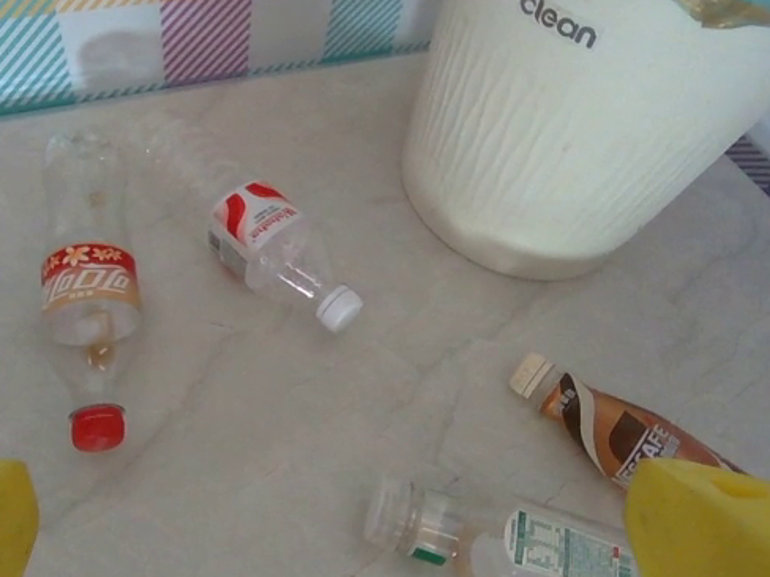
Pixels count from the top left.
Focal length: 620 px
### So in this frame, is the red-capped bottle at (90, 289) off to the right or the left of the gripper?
Left

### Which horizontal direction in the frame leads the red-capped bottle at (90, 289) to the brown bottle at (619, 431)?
Right

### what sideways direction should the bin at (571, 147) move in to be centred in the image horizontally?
Left

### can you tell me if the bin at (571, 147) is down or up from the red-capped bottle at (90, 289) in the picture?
Up

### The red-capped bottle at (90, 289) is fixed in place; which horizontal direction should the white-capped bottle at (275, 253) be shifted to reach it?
Left

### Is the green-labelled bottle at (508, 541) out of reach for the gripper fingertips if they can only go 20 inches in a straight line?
No

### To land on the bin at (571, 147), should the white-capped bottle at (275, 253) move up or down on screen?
Up

